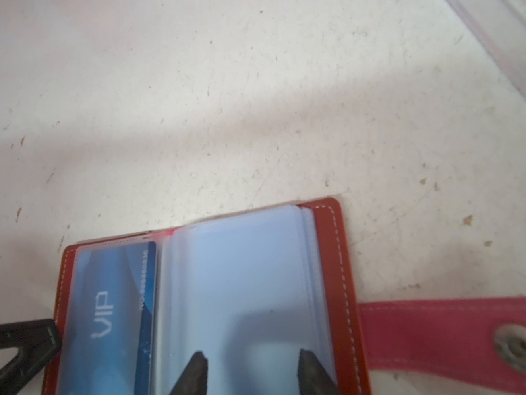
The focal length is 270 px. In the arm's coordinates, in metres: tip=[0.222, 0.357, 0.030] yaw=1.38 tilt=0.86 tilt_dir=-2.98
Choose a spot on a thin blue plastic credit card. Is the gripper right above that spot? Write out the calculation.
Thin blue plastic credit card: at (104, 372)
Where the gripper would land: (258, 359)
Error right in the image ≈ -0.076 m
Error up in the image ≈ -0.008 m
Image right, in the arm's axes = (cos(yaw), sin(yaw)) = (cos(1.38), sin(1.38)) = (0.190, 0.982)
Image up, in the arm's axes = (-sin(yaw), cos(yaw)) = (-0.982, 0.190)
Move = error right × image right + error up × image up = -0.076 × (0.190, 0.982) + (-0.008) × (-0.982, 0.190) = (-0.007, -0.076) m
Goal = tip + move = (0.222, 0.357) + (-0.007, -0.076) = (0.215, 0.281) m
Length of the move = √((-0.007)² + (-0.076)²) = 0.076 m
Lined up (within 0.02 m)? 0.076 ≥ 0.02, so no
